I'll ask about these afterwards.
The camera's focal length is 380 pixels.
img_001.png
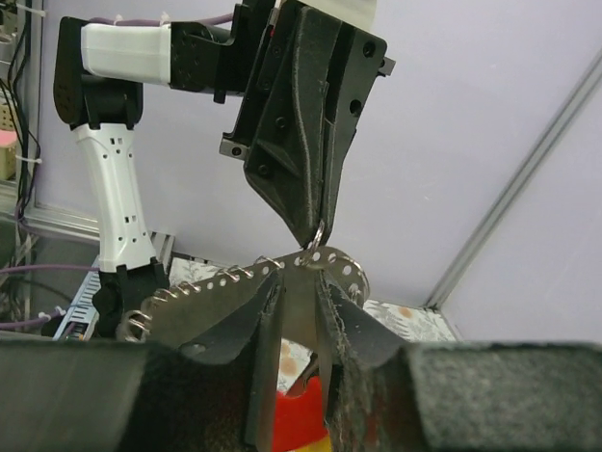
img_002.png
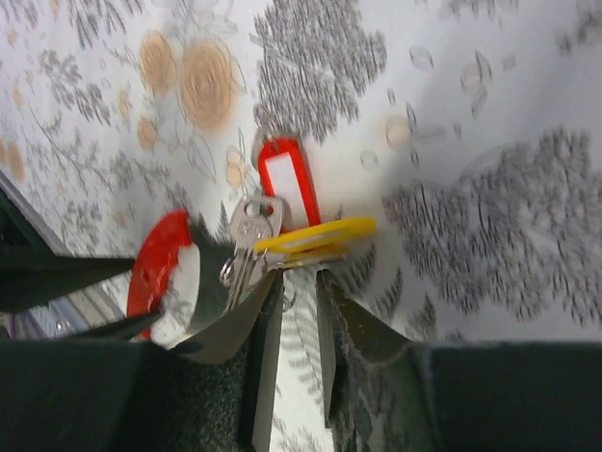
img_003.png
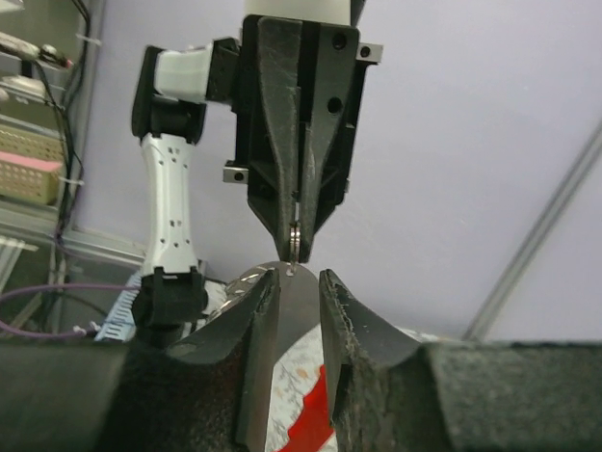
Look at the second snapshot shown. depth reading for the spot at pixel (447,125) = 0.112 m
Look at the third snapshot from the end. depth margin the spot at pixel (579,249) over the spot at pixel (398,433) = 0.696 m
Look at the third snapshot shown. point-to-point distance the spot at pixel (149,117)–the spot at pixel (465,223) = 0.706 m
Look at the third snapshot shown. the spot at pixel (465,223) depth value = 0.874 m
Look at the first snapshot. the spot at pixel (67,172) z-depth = 0.751 m
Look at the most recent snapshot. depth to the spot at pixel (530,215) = 0.884 m
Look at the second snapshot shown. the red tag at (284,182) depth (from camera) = 0.151 m
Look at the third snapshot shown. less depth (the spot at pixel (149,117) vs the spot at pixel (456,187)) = the spot at pixel (149,117)
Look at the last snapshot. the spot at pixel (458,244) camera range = 0.895 m
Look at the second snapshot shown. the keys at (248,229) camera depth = 0.163 m
